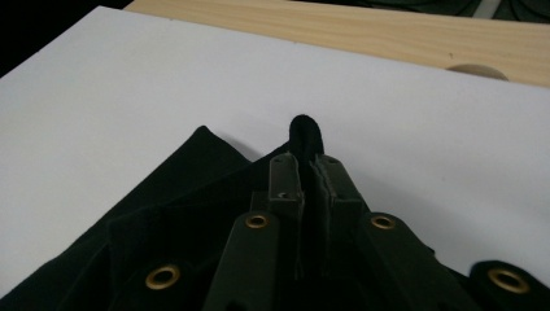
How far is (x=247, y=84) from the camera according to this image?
0.251 meters

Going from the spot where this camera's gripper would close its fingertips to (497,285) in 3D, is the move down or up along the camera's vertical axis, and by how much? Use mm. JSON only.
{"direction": "down", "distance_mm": 18}

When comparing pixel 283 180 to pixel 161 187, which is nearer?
pixel 283 180

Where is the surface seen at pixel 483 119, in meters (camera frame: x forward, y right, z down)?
(0.171, 0.127, -0.022)

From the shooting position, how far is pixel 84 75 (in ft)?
1.142

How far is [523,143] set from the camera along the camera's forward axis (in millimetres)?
156

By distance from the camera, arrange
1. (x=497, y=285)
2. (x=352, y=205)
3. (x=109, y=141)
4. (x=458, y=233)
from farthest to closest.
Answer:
(x=109, y=141)
(x=458, y=233)
(x=352, y=205)
(x=497, y=285)

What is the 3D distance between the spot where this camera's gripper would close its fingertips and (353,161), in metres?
0.079

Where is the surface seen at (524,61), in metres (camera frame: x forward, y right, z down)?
(0.212, 0.189, -0.071)

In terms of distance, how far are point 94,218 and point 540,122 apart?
0.975ft

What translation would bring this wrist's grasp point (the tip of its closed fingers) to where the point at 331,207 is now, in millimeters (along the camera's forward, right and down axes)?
(-37, 6, 8)

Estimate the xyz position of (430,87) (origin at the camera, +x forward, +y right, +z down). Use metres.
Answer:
(0.195, 0.108, -0.047)

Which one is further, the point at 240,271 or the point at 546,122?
the point at 546,122

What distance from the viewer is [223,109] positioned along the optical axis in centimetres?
24.1

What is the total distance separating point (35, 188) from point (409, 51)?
0.355m

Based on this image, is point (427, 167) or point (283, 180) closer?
point (283, 180)

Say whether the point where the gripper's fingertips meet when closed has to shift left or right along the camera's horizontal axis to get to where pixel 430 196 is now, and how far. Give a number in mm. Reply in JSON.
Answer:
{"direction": "right", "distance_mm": 77}

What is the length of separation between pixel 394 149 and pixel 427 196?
35mm

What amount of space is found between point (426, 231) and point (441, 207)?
0.053 feet

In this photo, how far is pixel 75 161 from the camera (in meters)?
0.254

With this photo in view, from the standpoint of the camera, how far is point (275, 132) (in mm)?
210

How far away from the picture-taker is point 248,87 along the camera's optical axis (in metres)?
0.249

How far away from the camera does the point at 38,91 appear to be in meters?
0.359

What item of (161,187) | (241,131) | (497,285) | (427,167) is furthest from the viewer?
(241,131)

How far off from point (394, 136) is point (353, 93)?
4.9 centimetres

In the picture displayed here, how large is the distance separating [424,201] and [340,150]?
0.190 feet

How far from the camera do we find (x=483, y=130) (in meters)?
0.167
